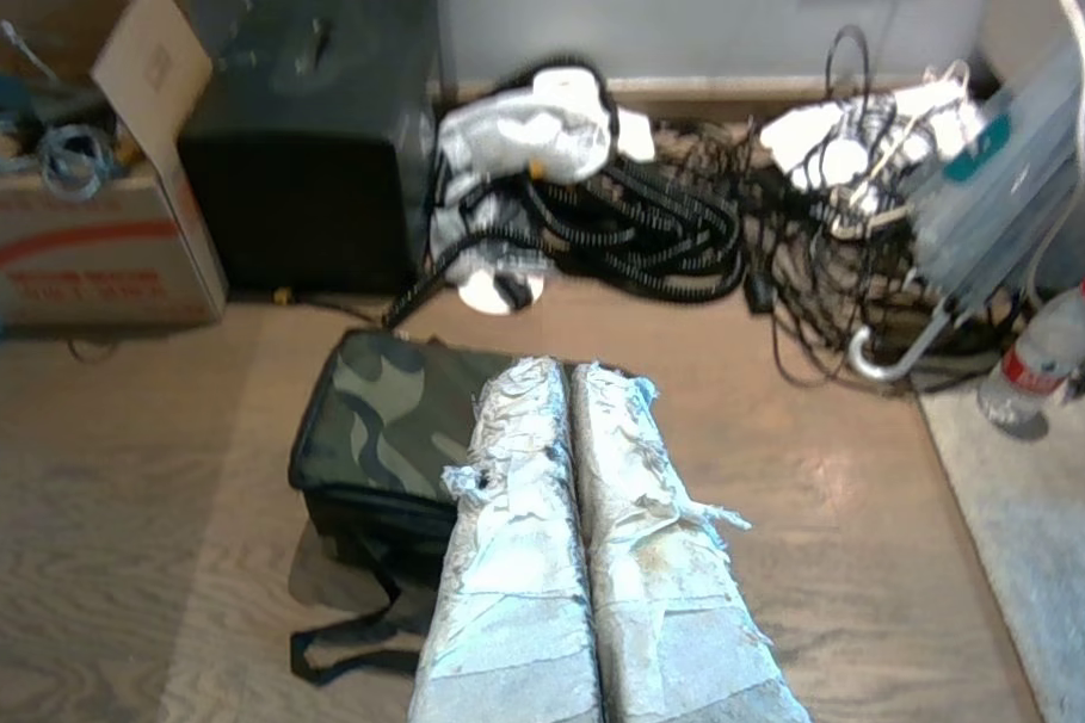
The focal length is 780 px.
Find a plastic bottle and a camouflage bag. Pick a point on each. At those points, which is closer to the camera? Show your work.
Plastic bottle: pixel (1065, 332), depth ≈ 78.4 cm
Camouflage bag: pixel (386, 427), depth ≈ 70.8 cm
Depths: 70.8 < 78.4
Answer: camouflage bag
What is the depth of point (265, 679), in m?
0.752
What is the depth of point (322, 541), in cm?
83.7
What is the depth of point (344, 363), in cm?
74.6
